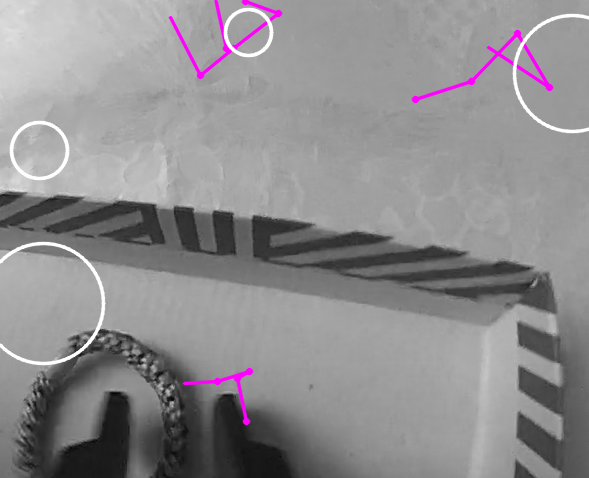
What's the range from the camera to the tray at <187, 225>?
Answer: Depth: 12.1 cm.
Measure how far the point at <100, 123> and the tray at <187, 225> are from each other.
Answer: Around 6.9 cm.
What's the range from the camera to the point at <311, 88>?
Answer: Somewhere near 16.3 cm.
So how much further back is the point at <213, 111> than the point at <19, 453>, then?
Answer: Something like 5.1 cm.
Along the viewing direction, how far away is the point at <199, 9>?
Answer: 16.4 cm or so.
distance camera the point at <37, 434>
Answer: I'd estimate 11.4 cm.
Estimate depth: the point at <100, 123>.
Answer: The point at <100, 123> sits about 15.8 cm away.
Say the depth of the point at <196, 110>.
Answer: About 16.0 cm.
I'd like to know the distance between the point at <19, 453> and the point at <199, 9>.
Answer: ~17.0 cm
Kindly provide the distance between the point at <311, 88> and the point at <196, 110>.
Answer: About 4.2 cm apart.
